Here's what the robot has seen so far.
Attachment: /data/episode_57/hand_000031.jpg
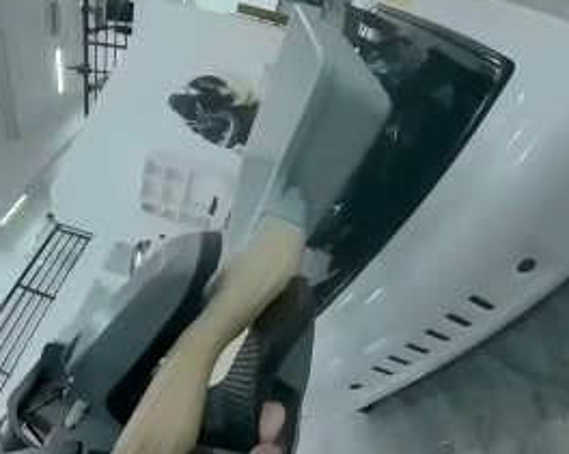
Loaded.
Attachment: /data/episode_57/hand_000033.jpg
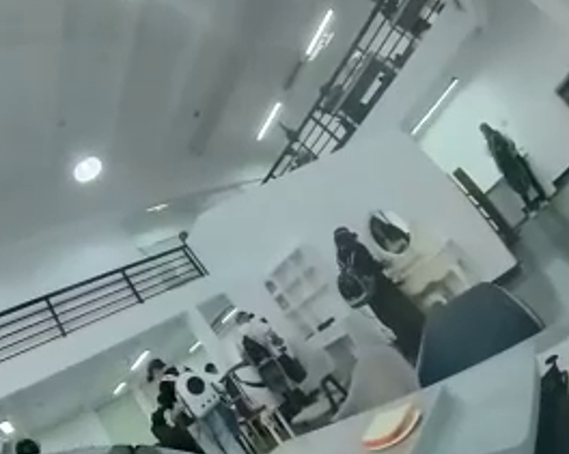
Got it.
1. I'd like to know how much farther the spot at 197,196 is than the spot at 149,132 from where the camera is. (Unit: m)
1.34
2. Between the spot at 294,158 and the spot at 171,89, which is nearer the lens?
spot at 171,89
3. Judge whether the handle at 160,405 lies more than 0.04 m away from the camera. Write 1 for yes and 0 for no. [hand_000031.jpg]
1
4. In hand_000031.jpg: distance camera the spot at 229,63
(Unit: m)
3.37
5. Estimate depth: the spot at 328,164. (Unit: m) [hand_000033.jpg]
4.18
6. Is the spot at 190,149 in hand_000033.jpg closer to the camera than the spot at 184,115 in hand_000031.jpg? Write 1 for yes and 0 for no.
0
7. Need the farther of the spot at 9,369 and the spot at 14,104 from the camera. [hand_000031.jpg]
spot at 14,104
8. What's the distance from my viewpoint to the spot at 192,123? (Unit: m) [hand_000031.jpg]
3.67
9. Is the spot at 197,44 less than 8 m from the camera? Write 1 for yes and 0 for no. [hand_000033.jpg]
1
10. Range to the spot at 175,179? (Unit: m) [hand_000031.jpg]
4.13
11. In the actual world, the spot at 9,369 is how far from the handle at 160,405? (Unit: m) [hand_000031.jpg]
4.69
